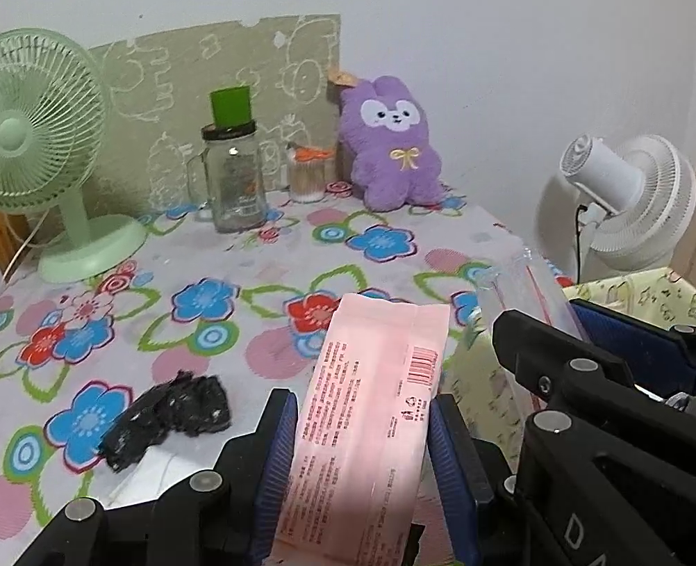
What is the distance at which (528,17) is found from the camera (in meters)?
0.632

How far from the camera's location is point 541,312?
0.134 meters

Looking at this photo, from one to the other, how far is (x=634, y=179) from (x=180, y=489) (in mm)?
845

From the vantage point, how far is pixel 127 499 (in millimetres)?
208

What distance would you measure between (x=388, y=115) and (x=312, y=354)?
0.390 meters

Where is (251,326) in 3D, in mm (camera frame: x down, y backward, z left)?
(40, -387, 89)

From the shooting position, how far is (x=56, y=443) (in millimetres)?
265

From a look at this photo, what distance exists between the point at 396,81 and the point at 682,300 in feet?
1.738

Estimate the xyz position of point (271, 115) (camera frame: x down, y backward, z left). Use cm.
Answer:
(-26.2, -62.7, 12.1)

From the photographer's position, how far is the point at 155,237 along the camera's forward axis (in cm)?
56.1

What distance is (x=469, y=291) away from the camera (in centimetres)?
42.2

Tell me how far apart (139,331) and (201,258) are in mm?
145

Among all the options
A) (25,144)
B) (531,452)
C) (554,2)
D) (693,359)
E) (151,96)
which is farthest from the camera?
(554,2)

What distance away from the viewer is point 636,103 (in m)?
0.787

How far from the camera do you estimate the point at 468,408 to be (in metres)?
0.238

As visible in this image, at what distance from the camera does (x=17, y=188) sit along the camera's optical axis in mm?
360

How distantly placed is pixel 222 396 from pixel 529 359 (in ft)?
0.774

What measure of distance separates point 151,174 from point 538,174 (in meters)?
0.746

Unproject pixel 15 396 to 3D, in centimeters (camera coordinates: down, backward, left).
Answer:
(10.4, -30.1, 31.2)

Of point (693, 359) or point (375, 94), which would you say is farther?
point (375, 94)

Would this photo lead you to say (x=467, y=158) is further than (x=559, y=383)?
Yes

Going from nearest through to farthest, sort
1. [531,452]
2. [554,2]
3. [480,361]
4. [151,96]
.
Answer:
[531,452] → [480,361] → [151,96] → [554,2]

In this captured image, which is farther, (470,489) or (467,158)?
(467,158)
